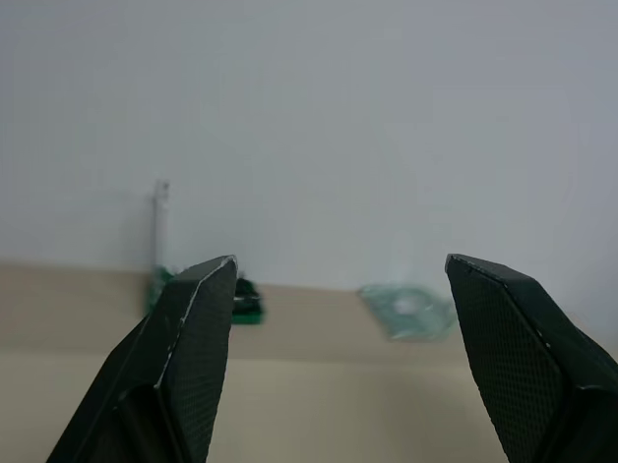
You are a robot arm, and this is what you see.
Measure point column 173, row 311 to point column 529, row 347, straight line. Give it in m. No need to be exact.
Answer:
0.06
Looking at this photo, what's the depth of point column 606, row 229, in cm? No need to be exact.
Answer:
81
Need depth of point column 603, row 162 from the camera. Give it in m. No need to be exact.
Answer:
0.75
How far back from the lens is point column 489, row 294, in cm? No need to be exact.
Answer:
8
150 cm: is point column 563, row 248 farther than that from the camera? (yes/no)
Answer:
no
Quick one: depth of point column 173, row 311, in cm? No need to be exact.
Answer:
7
